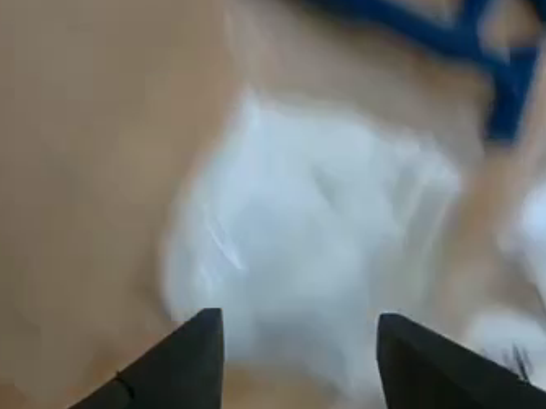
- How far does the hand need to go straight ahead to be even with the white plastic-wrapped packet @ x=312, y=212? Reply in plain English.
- The approach depth from the fingertips to the white plastic-wrapped packet @ x=312, y=212 is about 5.0 cm.
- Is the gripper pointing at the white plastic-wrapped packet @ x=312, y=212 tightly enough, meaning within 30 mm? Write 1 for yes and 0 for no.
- 1
